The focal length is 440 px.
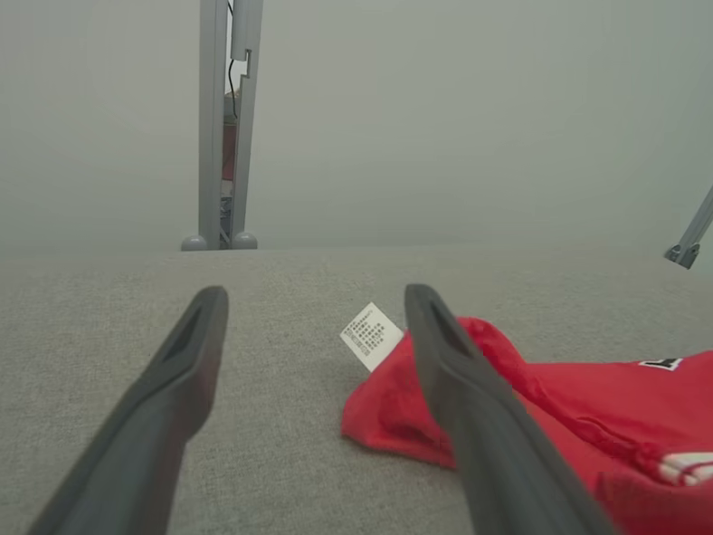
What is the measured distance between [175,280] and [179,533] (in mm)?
194

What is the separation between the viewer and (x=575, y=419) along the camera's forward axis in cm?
23.6

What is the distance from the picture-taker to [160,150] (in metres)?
0.56

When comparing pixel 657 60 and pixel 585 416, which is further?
pixel 657 60

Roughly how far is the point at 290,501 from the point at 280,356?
0.296 feet

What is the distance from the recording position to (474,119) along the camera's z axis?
692 millimetres

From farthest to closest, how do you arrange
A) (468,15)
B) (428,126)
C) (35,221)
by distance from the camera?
(428,126), (468,15), (35,221)

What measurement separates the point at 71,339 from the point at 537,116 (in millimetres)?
713

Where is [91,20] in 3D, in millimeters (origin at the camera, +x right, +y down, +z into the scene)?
(-289, -271, 459)

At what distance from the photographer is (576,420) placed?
0.23m

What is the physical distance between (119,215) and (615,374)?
0.58 meters

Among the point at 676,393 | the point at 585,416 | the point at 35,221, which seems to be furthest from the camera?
the point at 35,221

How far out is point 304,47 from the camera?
0.56m

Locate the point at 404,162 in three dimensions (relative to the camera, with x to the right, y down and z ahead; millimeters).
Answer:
(73, -161, 694)

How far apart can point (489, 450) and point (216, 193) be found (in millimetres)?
607

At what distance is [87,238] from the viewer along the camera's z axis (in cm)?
57.7

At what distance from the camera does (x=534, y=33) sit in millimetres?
650

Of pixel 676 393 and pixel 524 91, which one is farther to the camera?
pixel 524 91

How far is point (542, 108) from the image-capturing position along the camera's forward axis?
0.72m

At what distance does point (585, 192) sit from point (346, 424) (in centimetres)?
79.0

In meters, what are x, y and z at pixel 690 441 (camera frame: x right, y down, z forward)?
(0.166, 0.087, 0.228)

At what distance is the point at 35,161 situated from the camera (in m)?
0.51

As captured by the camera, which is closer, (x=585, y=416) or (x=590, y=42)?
(x=585, y=416)
